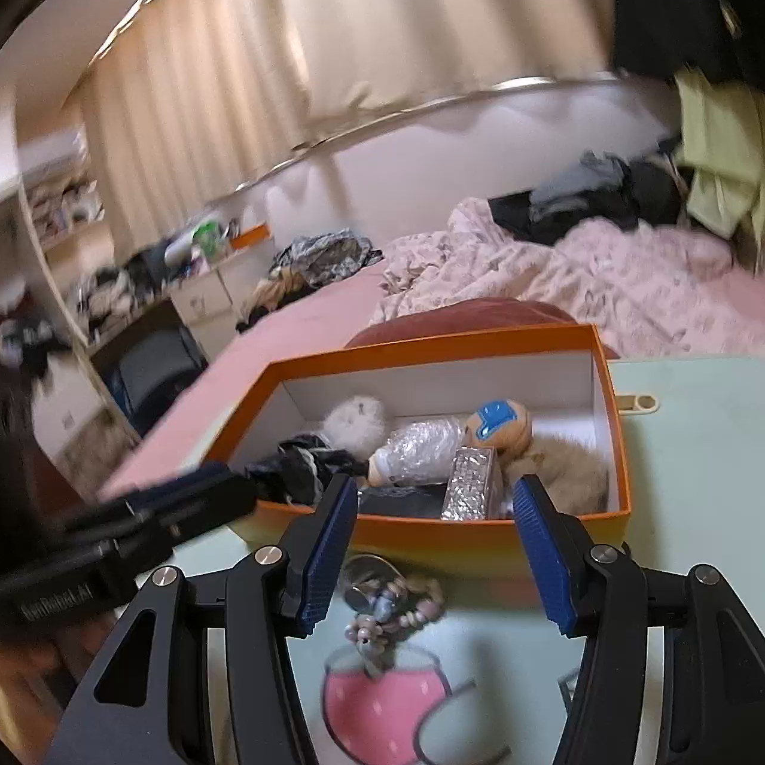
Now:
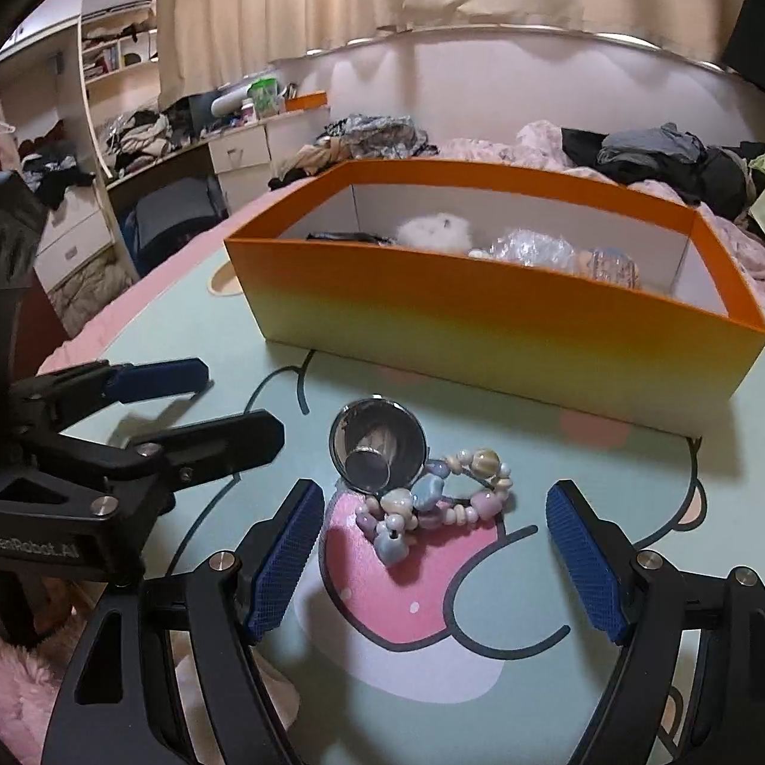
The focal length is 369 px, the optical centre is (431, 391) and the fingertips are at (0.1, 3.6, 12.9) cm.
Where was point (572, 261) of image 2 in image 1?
[454, 450]
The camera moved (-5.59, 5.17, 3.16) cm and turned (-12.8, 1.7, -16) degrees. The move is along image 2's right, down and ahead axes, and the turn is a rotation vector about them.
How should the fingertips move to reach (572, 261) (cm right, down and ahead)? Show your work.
Match in image 1: (454, 450)
Lens distortion: too large to triangulate
Estimated depth ≈ 15.0 cm
Right of the camera ≈ 6.3 cm
Down from the camera ≈ -5.9 cm
From the fingertips = (right, down, depth) - fingertips = (6.3, -5.9, 15.0) - (0.1, 3.6, 12.9) = (6.2, -9.5, 2.1) cm
Is that point where the fingertips would close? no
